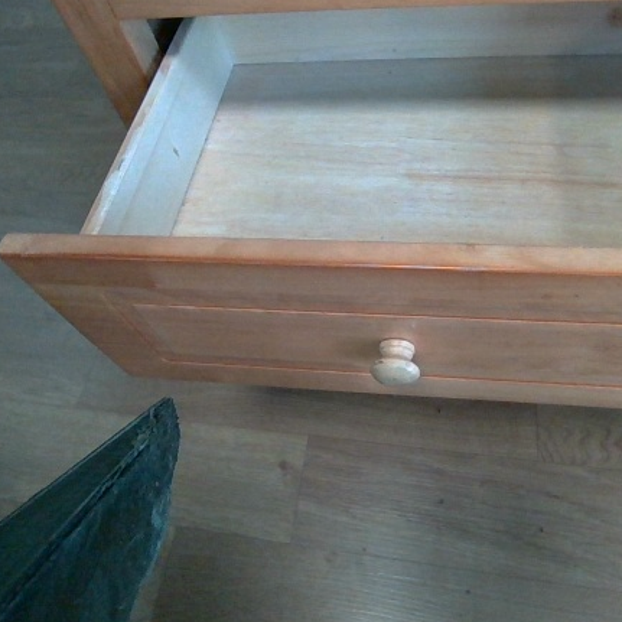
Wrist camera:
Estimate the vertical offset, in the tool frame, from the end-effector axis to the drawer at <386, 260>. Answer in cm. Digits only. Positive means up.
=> -4
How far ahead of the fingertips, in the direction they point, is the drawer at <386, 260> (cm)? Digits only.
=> 13
